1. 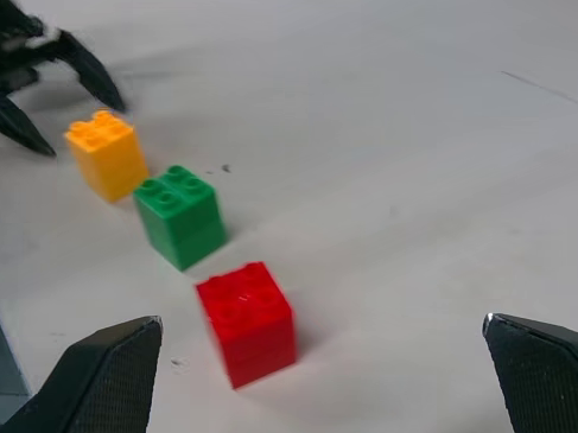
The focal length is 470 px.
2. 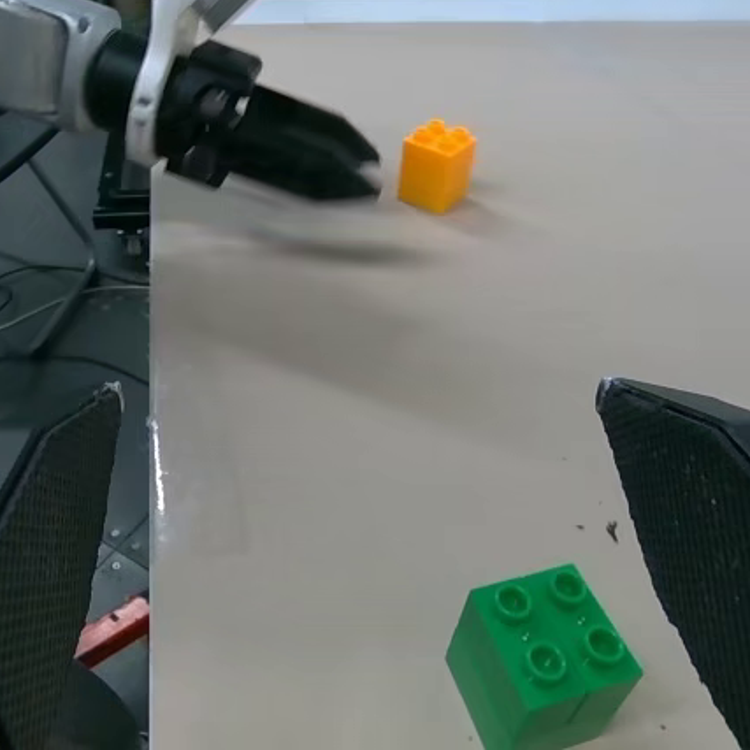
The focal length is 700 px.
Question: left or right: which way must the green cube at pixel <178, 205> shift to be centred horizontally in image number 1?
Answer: right

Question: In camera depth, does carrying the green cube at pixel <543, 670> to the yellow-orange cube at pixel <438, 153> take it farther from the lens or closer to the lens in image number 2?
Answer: farther

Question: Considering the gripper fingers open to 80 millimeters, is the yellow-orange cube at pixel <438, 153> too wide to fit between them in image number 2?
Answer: nope

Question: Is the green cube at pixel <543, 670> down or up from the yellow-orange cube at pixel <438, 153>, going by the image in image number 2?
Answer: down

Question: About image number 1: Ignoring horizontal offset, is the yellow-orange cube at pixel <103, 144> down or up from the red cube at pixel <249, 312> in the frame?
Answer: up

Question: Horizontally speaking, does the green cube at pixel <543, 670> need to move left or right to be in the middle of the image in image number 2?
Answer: left

